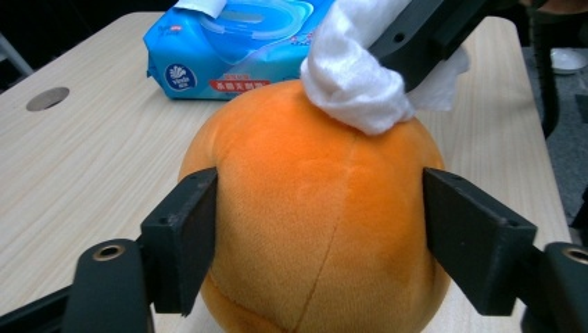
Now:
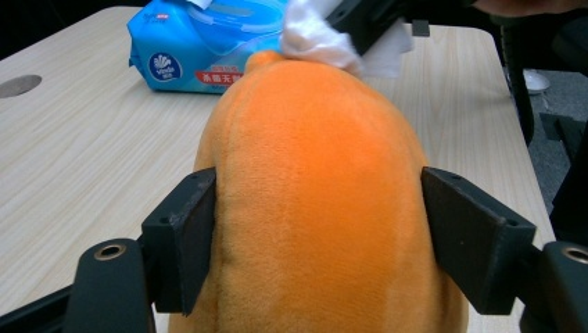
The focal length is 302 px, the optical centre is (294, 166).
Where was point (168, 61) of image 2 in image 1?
[183, 72]
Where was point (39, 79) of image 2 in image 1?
[67, 91]
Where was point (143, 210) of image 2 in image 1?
hidden
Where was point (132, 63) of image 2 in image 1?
[150, 74]
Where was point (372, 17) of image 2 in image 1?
moved
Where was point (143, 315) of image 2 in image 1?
on the gripper
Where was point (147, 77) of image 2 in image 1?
[164, 86]
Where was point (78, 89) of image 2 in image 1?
[102, 99]
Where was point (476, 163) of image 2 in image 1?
[491, 166]
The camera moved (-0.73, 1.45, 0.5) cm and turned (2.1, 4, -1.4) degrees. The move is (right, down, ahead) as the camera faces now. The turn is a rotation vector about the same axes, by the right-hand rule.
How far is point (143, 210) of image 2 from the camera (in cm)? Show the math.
In image 1: hidden, so can't triangulate
Depth by eye ≈ 21.1 cm
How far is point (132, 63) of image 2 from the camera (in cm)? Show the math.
In image 1: (150, 74)
Lens distortion: small
Corrected for the turn = (150, 74) rotated by (-2.1, -4, 1.4) degrees = (127, 79)
Shift in y = 79 - 63 = 16 px
Pixels from centre = 79 - 166 = -87 px
Depth = (focal length × move down - pixels from centre × move ahead) / shift = (302 × 1.45 - (-87) × 0.5) / 16 = (437.9 - (-43.5)) / 16 = 481.4 / 16 = 30.1 cm
